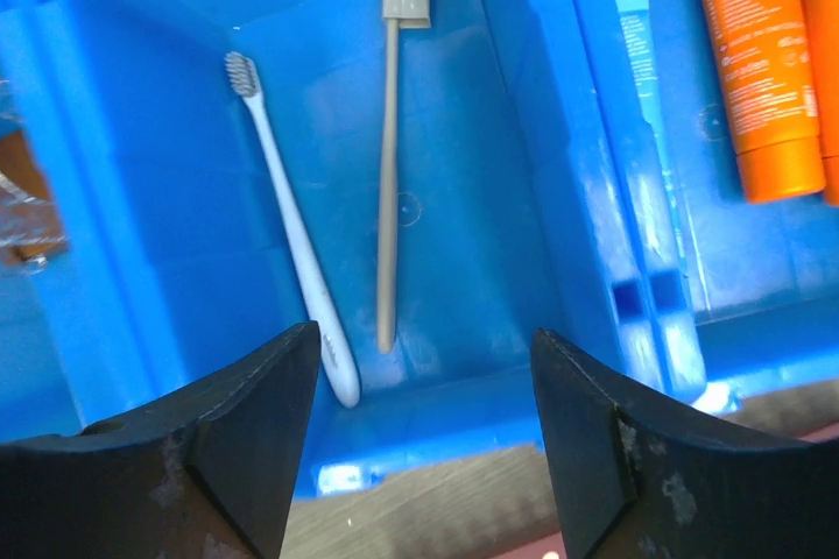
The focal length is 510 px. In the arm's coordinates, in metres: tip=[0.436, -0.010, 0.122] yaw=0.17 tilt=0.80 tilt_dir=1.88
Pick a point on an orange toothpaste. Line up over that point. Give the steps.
Orange toothpaste: at (756, 26)
Spot straight below the gripper: (454, 295)
Error right in the picture ≈ 0.126 m
Error up in the picture ≈ 0.116 m
Picture right, in the arm's axes = (cos(yaw), sin(yaw)) = (cos(0.17), sin(0.17)) = (0.986, 0.169)
Picture up, in the arm's axes = (-sin(yaw), cos(yaw)) = (-0.169, 0.986)
Move = error right × picture right + error up × picture up = 0.126 × (0.986, 0.169) + 0.116 × (-0.169, 0.986) = (0.105, 0.136) m
Goal = tip + move = (0.436, -0.010) + (0.105, 0.136) = (0.541, 0.126) m
Length of the move = √(0.105² + 0.136²) = 0.172 m
Lined up to begin with (within 0.02 m)? 0.172 ≥ 0.02, so no
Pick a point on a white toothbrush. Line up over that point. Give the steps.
White toothbrush: at (337, 358)
Spot straight below the gripper: (454, 295)
Error right in the picture ≈ -0.058 m
Error up in the picture ≈ -0.033 m
Picture right, in the arm's axes = (cos(yaw), sin(yaw)) = (cos(0.17), sin(0.17)) = (0.986, 0.169)
Picture up, in the arm's axes = (-sin(yaw), cos(yaw)) = (-0.169, 0.986)
Move = error right × picture right + error up × picture up = -0.058 × (0.986, 0.169) + (-0.033) × (-0.169, 0.986) = (-0.052, -0.042) m
Goal = tip + move = (0.436, -0.010) + (-0.052, -0.042) = (0.384, -0.052) m
Length of the move = √((-0.052)² + (-0.042)²) = 0.067 m
Lined up to begin with (within 0.02 m)? 0.067 ≥ 0.02, so no
